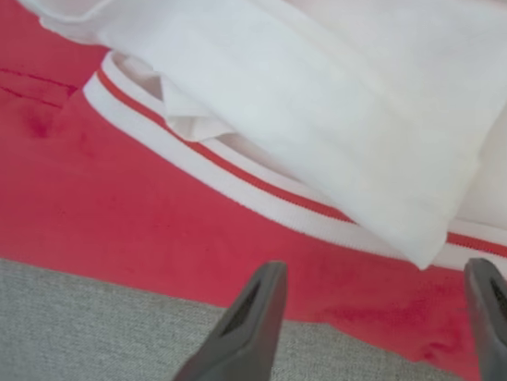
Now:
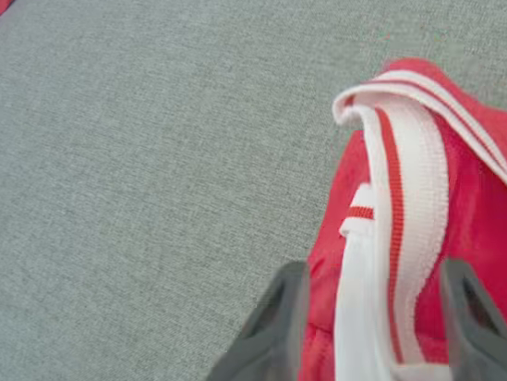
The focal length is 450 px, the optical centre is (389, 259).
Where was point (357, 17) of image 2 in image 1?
out of view
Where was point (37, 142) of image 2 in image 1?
out of view
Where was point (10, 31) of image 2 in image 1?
out of view
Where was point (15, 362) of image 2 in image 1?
out of view
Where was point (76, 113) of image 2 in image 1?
out of view
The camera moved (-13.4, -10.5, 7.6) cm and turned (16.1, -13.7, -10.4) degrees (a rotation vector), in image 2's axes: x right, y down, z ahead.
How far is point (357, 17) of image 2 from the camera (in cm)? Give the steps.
In image 1: out of view, so can't triangulate
Estimated depth: about 19.3 cm
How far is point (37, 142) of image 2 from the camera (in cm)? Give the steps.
In image 1: out of view, so can't triangulate
Estimated depth: about 24.1 cm
